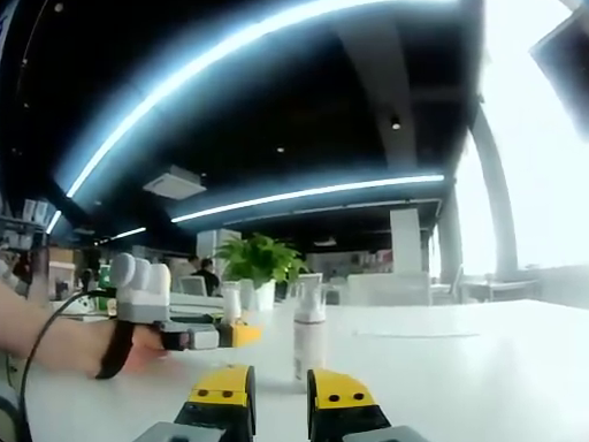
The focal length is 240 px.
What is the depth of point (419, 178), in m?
3.507
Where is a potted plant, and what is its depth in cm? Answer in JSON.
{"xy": [260, 261], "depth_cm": 93.6}
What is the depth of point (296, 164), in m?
3.472
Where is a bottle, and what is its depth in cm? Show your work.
Position in the image: (311, 336)
Edges: (294, 333), (325, 334)
Apparent size = √((325 − 294)² + (334 − 333)²) = 31 px
Physical size ≈ 3.3 cm
Distance = focal length × physical size / apparent size = 240 × 3.3 / 31 = 25.5 cm
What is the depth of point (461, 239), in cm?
319.7
